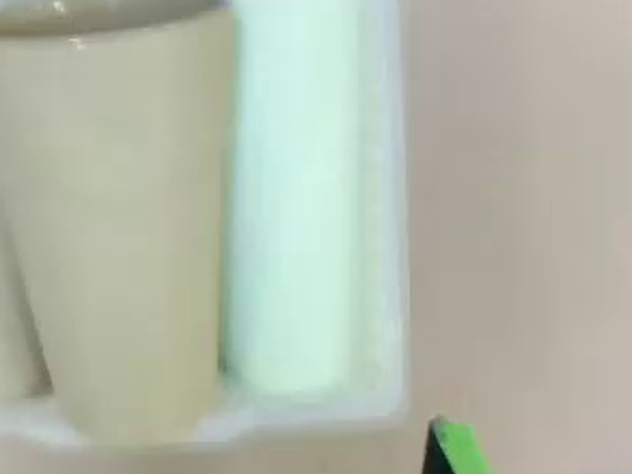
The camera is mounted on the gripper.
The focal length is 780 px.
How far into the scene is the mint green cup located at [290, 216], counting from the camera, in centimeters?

approx. 28.5cm

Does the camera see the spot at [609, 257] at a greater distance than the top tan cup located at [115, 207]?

yes

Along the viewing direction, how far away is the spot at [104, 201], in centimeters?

approx. 23.3cm

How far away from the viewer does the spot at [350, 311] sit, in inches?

approx. 12.5in

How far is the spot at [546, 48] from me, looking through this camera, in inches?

approx. 14.9in

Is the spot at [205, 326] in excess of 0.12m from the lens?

yes

